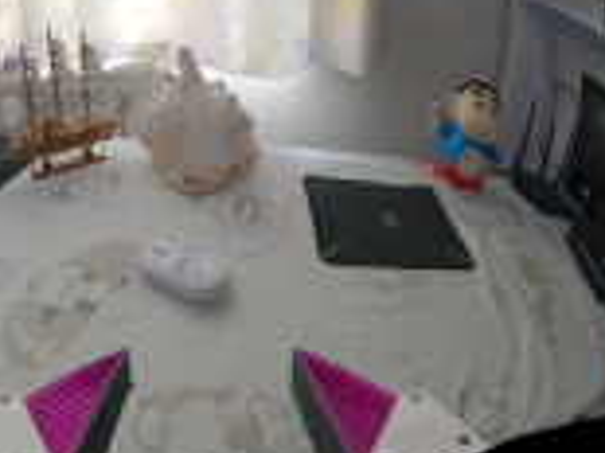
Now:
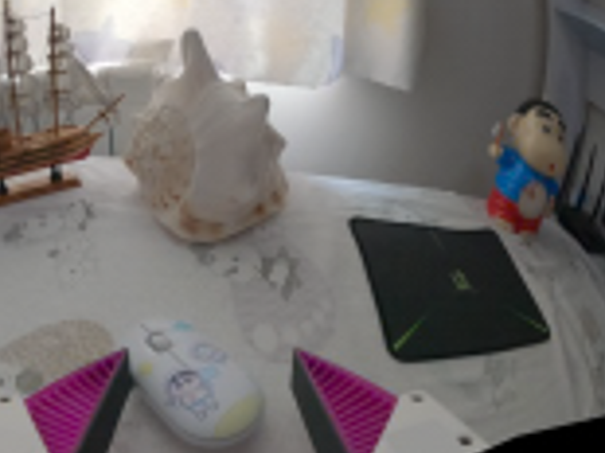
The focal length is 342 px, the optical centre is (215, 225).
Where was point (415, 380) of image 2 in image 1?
[339, 276]
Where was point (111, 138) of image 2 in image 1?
[122, 123]
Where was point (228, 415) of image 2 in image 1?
[211, 277]
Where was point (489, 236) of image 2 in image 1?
[426, 191]
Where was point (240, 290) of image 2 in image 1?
[221, 220]
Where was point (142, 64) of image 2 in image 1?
[145, 63]
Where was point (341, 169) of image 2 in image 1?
[314, 143]
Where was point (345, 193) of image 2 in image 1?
[304, 159]
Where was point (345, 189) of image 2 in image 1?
[305, 156]
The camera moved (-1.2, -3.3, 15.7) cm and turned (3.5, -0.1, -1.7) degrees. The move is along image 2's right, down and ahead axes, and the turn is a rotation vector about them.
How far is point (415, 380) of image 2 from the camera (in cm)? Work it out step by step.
In image 1: (339, 276)
Lens distortion: too large to triangulate
Depth by eye ~ 20.4 cm
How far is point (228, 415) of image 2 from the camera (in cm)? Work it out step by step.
In image 1: (211, 277)
Lens distortion: too large to triangulate
Depth by eye ~ 16.3 cm
